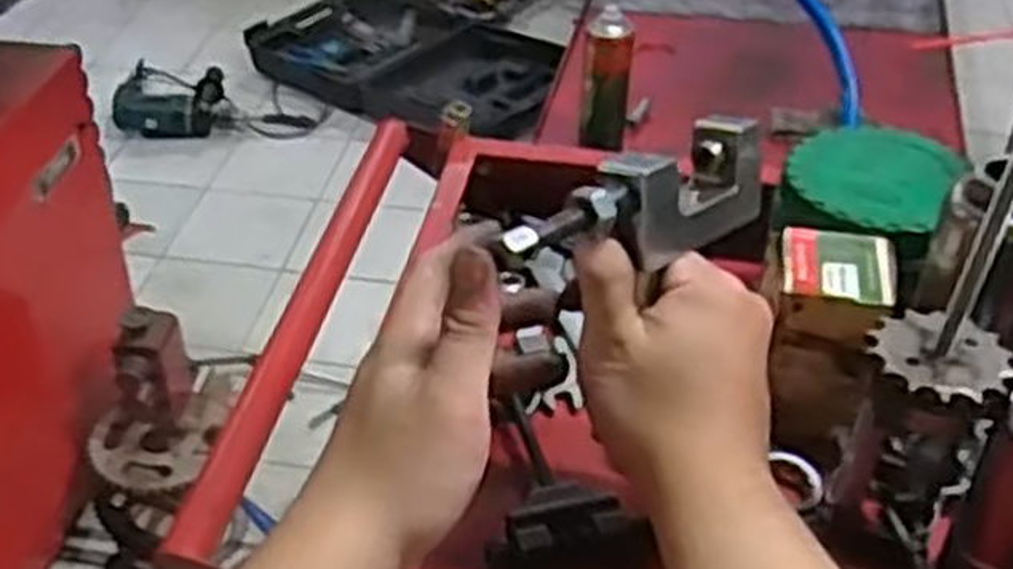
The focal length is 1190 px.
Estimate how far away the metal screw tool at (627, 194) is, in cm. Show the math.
Opposite edges: (494, 253), (759, 128)
Actual size across the line of sight ≈ 12.1 cm
Apparent size = √((759 − 494)² + (253 − 128)²) = 293 px
Depth = focal length × actual size / apparent size = 1190 × 12.1 / 293 = 49.1 cm
